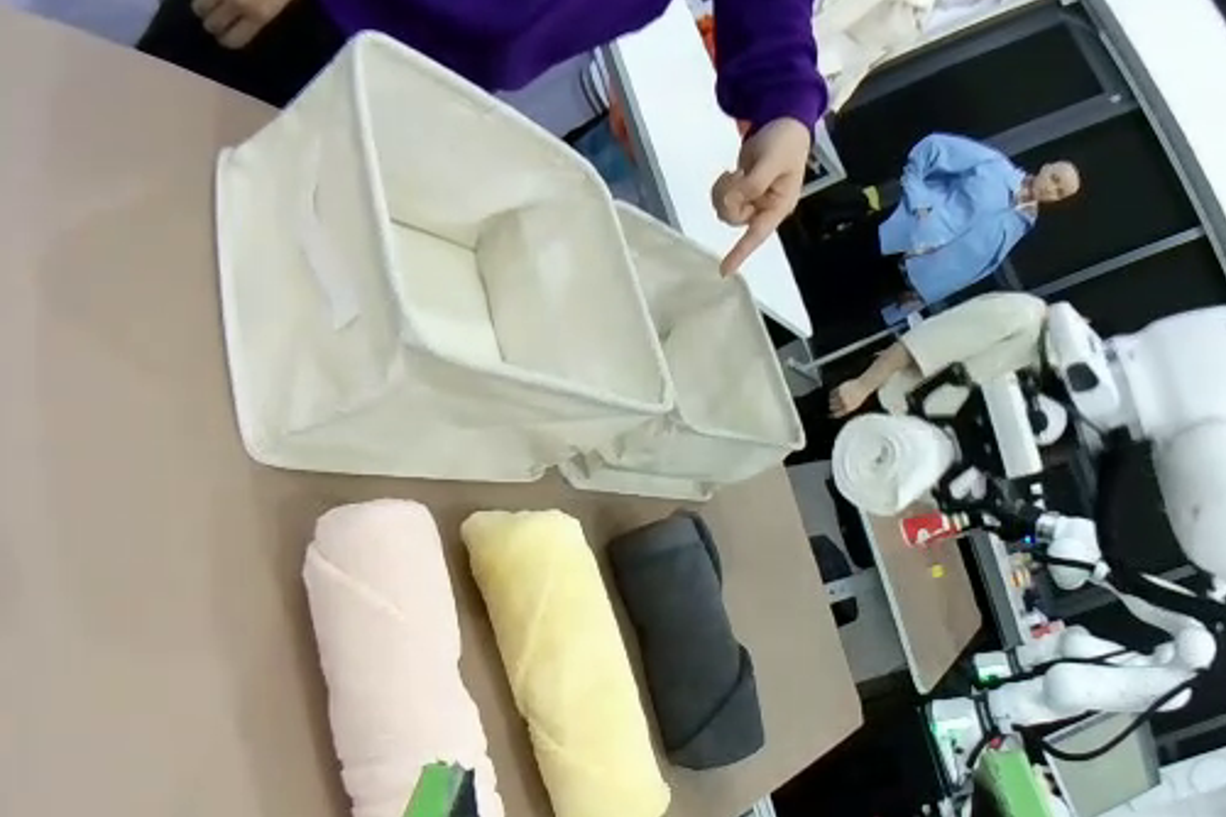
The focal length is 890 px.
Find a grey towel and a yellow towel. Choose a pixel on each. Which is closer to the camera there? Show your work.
Grey towel: at (664, 561), depth ≈ 70.8 cm
Yellow towel: at (534, 566), depth ≈ 54.9 cm
Comparison: 54.9 < 70.8
Closer to the camera: yellow towel
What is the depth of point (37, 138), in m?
0.341
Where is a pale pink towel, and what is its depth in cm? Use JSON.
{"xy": [382, 605], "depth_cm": 41.6}
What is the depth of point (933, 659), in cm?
211.0
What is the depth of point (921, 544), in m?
2.328
